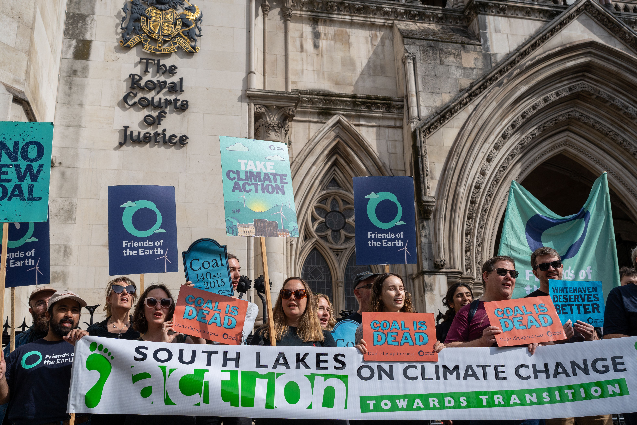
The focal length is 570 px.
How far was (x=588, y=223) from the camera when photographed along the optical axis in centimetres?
855

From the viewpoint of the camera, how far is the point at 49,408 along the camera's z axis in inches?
172

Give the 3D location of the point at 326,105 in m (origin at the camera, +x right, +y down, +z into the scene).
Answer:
(0.19, -2.42, 12.86)

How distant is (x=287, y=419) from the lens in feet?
14.5

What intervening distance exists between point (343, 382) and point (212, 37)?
9.05m

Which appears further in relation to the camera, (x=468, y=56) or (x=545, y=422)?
(x=468, y=56)

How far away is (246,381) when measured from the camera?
14.5ft

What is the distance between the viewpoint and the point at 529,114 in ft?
43.4

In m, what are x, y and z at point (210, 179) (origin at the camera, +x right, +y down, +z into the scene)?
(-2.04, -0.62, 10.75)

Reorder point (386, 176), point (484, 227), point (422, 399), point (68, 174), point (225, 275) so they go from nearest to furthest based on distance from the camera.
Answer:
1. point (422, 399)
2. point (225, 275)
3. point (386, 176)
4. point (68, 174)
5. point (484, 227)

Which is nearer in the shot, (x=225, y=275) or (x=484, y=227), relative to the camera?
(x=225, y=275)

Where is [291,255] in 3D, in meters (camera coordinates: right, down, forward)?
(-0.57, 0.90, 11.97)

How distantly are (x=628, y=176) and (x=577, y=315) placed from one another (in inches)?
383

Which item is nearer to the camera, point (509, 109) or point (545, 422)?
point (545, 422)

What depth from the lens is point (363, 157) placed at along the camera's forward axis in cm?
1277

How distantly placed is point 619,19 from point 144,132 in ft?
37.3

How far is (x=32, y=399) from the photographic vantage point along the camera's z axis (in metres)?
4.36

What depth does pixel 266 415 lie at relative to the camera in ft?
14.1

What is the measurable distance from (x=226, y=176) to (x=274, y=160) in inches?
22.6

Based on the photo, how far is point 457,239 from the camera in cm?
1184

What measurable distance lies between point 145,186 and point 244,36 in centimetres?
651

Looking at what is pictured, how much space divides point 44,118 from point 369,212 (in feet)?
21.1

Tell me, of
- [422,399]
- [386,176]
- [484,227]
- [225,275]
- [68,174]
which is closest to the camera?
[422,399]
